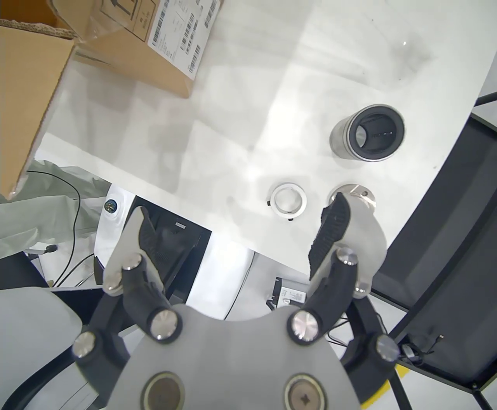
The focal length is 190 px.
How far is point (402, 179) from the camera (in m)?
0.23
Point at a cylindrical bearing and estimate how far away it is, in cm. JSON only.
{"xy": [370, 136], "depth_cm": 20.8}
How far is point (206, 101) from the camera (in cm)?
26.1
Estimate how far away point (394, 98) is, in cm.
20.7
